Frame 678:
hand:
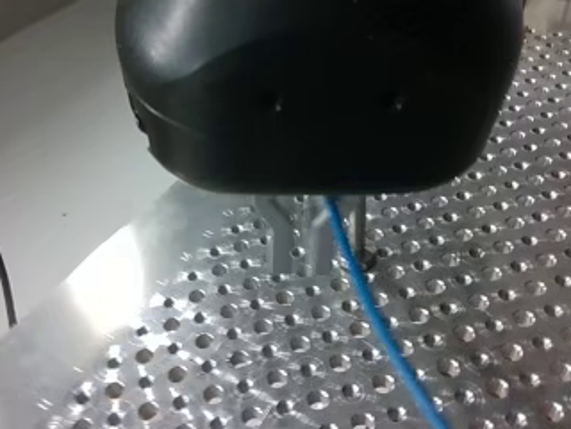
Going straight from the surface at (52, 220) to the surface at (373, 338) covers 131.8 cm.
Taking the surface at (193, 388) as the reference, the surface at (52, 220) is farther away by 115.8 cm.
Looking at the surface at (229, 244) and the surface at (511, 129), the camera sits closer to the surface at (229, 244).
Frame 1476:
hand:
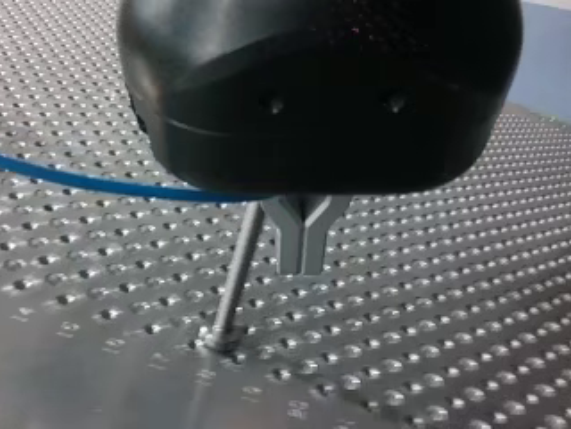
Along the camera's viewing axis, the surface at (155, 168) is 35.5 cm out.
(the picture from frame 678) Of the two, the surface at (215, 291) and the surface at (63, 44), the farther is the surface at (63, 44).
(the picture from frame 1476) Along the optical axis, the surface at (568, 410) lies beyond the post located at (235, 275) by 4.9 cm.
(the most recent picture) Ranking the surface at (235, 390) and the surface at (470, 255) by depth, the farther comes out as the surface at (470, 255).
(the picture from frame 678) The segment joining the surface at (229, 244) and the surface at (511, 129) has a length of 19.5 cm.
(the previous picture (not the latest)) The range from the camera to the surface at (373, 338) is 24.3 cm.
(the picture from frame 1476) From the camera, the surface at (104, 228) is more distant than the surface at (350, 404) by 5.4 cm.
